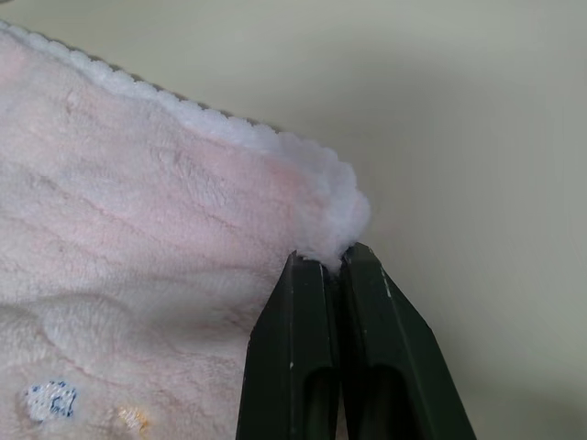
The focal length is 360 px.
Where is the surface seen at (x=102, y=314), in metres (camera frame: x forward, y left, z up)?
(0.093, 0.049, -0.024)

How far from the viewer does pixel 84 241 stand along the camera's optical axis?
0.100 metres

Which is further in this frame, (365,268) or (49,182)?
(49,182)

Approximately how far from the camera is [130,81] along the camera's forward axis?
113mm

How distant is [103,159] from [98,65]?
0.035 m

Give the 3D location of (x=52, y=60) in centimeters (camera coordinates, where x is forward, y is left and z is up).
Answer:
(11.8, 7.8, 5.3)

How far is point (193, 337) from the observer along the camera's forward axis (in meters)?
0.089

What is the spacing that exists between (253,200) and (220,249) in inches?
0.62

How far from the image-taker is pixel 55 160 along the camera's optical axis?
107 mm

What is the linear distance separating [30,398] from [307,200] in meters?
0.085

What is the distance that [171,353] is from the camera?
88 mm

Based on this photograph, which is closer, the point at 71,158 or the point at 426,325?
the point at 426,325

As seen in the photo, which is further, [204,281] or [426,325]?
[204,281]

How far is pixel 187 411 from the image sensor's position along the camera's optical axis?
85mm

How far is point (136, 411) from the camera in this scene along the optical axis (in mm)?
87

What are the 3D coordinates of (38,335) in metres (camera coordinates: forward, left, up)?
(0.092, 0.065, -0.030)

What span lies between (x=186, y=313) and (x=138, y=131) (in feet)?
0.180

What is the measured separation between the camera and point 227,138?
0.102 m

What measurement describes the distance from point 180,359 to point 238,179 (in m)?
0.048

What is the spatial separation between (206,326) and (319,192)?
4.4cm

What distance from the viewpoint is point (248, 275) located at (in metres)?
0.093
